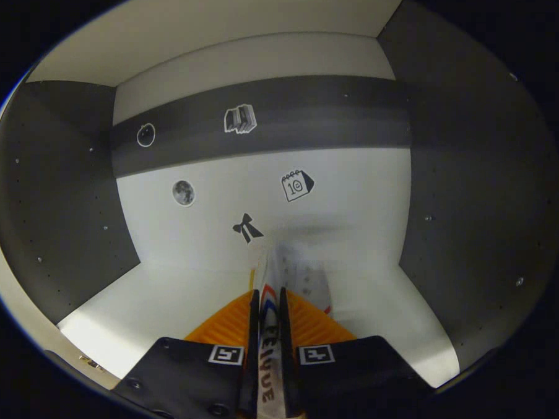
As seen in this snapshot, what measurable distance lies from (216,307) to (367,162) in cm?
29.1

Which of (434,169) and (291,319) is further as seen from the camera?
(434,169)

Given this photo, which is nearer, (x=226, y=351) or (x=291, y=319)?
(x=226, y=351)

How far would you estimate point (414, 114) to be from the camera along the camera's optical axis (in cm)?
18.5

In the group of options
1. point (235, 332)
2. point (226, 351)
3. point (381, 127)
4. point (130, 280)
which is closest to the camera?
point (226, 351)

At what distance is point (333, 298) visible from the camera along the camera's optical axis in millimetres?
227

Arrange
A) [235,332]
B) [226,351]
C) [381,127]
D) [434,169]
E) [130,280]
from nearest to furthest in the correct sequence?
[226,351]
[235,332]
[434,169]
[381,127]
[130,280]

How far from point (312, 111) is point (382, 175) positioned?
13.3 cm

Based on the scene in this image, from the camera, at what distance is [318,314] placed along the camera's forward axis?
10.3 centimetres

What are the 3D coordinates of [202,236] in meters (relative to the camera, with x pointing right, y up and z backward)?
(-0.121, -0.048, -0.290)

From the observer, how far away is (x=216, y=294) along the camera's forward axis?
248 millimetres

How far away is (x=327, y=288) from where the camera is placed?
0.822 ft

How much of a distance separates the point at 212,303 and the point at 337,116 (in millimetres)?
324

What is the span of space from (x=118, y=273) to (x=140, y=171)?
221mm

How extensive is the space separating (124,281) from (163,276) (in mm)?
83

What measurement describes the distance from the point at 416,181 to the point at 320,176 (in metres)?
0.137

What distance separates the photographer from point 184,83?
222 mm

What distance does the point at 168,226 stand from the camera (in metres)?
0.294

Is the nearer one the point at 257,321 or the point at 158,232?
the point at 257,321

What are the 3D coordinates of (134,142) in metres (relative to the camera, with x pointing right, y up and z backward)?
(-0.250, 0.133, -0.256)

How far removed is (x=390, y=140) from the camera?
223 millimetres

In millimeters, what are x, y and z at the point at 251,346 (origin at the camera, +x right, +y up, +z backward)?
(-12, -71, -69)

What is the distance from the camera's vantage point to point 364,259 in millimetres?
276
